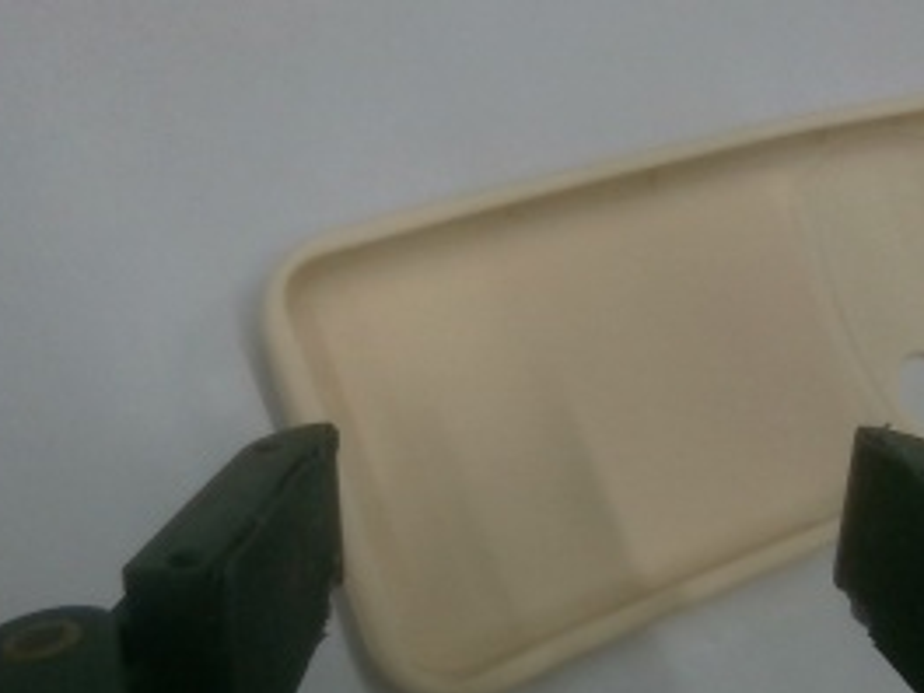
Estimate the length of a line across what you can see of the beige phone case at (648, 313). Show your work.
Physical size ~ 8.5 cm
Opposite edges: (587, 171), (759, 573)
Size in the image = sqrt((759 - 587)**2 + (573 - 171)**2) = 437 px
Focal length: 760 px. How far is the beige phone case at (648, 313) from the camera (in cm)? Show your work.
Distance = focal length * physical size / size in the image = 760 * 8.5 / 437 = 14.8 cm
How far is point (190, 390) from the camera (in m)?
0.130
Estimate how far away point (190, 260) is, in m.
0.133
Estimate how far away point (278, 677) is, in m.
0.075
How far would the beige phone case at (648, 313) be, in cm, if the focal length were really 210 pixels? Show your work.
Distance = focal length * physical size / size in the image = 210 * 8.5 / 437 = 4.1 cm
